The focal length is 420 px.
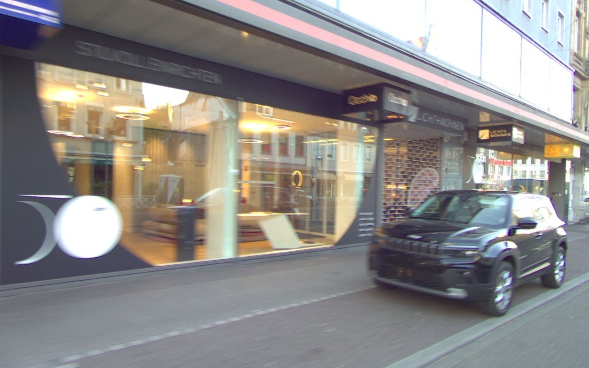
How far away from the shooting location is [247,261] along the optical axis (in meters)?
7.69

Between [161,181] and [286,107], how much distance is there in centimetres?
548

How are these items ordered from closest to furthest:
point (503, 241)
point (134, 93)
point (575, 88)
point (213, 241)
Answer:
point (503, 241)
point (134, 93)
point (213, 241)
point (575, 88)

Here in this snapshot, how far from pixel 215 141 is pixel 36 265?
12.3ft

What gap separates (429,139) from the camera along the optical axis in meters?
13.6

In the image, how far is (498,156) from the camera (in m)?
17.8

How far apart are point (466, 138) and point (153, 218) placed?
1007 centimetres

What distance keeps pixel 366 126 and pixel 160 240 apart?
590cm

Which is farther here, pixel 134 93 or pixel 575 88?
pixel 575 88

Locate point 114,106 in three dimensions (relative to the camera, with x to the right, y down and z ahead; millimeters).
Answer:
(-3854, -1608, 8770)

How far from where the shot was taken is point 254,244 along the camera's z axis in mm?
10182

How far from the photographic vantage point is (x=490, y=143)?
51.4 ft

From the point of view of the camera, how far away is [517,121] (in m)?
13.2

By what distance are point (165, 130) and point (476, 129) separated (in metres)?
10.1

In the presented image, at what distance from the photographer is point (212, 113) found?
26.0 feet

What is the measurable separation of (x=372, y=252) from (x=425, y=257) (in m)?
0.76

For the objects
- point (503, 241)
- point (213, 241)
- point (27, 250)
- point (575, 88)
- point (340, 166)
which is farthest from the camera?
point (575, 88)

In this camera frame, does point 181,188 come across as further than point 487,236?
Yes

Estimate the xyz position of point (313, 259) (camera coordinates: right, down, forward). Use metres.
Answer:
(0.36, 1.44, 8.46)

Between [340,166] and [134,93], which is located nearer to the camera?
[134,93]

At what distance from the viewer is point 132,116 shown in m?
9.26

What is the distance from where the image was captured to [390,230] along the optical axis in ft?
19.3

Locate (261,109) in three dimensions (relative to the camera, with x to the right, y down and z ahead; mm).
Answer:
(-684, -1438, 8540)
